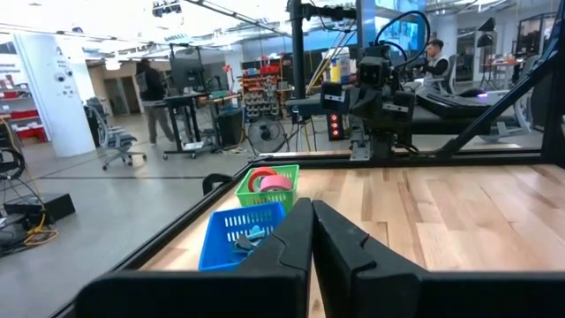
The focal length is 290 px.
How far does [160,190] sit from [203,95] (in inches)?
51.81

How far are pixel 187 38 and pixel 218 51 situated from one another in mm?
519

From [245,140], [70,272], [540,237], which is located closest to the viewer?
[540,237]

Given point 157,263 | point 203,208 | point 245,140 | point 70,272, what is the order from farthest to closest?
point 245,140 > point 70,272 > point 203,208 > point 157,263

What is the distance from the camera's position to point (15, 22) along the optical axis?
3700 mm

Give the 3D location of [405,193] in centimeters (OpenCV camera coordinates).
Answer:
(19.5, 5.0, 46.0)

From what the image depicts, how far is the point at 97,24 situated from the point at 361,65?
4.938 meters

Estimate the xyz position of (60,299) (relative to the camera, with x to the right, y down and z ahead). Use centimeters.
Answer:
(-132.0, 81.0, 166.5)

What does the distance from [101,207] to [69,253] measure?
2.427 feet

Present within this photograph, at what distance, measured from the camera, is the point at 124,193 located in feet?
9.761

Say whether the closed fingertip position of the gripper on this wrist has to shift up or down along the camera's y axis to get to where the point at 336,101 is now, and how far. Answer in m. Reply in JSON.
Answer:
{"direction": "up", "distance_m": 0.149}

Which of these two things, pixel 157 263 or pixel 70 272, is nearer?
pixel 157 263

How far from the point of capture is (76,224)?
99.14 inches

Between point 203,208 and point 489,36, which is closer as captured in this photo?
point 203,208

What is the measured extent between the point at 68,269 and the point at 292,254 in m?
2.483

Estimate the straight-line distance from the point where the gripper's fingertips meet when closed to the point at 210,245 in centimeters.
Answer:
28.5

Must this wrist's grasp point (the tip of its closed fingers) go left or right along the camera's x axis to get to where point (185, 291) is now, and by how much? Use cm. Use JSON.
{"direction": "left", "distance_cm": 2.2}

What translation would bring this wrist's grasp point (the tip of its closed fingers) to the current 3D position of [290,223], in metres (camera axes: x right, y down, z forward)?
(-0.008, -0.001, -0.026)

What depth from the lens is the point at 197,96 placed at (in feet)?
11.542

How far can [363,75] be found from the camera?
53.1cm

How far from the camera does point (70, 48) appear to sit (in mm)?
4227

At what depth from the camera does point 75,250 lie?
213.6 centimetres

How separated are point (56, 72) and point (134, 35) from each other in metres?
1.203

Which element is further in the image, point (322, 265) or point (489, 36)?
point (489, 36)

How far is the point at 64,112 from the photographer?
416.2 centimetres

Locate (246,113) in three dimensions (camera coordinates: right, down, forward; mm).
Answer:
(-519, -663, 3903)

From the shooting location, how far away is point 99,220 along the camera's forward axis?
251.3 centimetres
